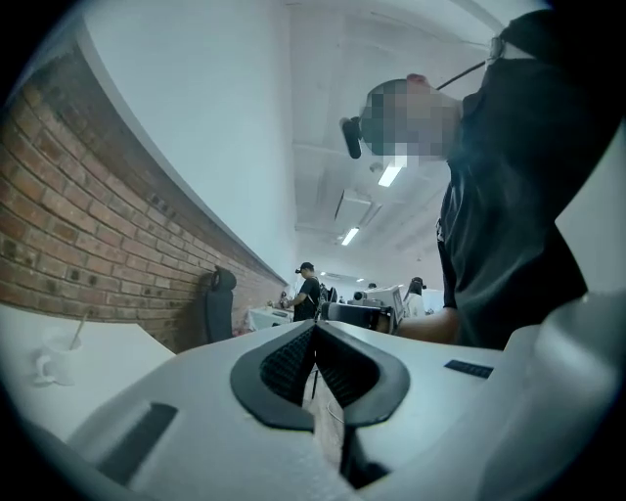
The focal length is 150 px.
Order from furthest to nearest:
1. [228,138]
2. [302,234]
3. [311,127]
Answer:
[302,234] → [311,127] → [228,138]

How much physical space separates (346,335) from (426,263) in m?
6.46

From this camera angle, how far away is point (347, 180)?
2.47 m

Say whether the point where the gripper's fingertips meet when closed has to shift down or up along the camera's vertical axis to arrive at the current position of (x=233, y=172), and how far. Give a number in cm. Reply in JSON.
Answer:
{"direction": "up", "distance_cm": 55.5}

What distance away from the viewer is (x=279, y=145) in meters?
1.46

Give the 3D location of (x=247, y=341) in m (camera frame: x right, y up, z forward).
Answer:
(-0.037, -0.053, 0.073)

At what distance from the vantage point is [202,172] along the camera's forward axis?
0.58m

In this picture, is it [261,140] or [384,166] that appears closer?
[261,140]

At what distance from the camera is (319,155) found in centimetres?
205.7

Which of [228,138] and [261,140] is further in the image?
[261,140]

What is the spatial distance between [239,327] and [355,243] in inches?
163.55

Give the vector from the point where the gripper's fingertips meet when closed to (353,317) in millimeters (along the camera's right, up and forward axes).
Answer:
(51, -45, 88)

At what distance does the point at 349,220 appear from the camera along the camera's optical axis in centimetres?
339.2

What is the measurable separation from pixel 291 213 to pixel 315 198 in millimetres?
608

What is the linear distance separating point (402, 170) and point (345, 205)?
1.24 m

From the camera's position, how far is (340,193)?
9.202ft

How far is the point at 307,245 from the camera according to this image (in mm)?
5044

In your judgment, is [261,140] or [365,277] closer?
[261,140]

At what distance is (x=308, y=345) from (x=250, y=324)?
226.0 centimetres

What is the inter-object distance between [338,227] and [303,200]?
1279mm

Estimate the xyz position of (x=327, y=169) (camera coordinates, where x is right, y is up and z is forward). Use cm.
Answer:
(24.0, 135.3, 231.5)

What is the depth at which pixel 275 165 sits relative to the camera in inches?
59.76

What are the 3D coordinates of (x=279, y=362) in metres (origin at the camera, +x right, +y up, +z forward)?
(-0.018, -0.061, 0.067)

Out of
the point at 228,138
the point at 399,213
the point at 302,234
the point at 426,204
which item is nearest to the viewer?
the point at 228,138

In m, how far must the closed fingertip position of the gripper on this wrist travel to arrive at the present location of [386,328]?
0.18

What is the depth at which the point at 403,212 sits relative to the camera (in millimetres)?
2953

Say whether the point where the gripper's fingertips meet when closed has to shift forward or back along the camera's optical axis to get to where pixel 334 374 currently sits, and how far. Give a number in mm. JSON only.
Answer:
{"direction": "back", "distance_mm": 29}
